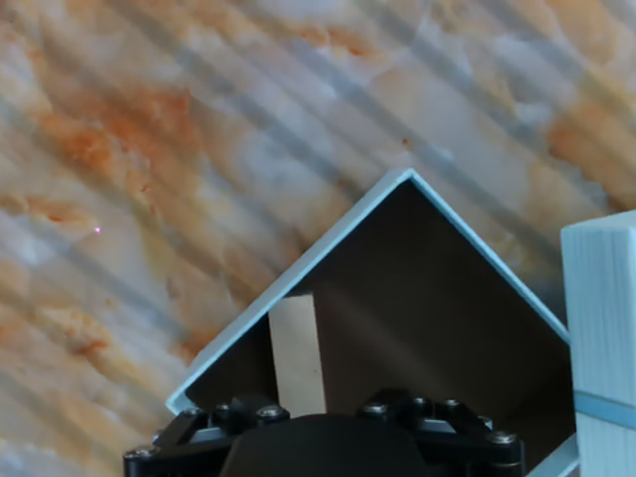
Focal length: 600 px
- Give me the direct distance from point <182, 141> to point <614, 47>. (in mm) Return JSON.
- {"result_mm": 230}
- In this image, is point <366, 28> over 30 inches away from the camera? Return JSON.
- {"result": false}
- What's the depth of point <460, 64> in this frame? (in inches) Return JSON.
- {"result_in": 12.3}
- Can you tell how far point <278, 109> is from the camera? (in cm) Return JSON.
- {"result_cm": 31.4}
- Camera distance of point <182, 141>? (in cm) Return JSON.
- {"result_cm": 31.6}
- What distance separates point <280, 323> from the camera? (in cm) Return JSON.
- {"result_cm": 30.9}
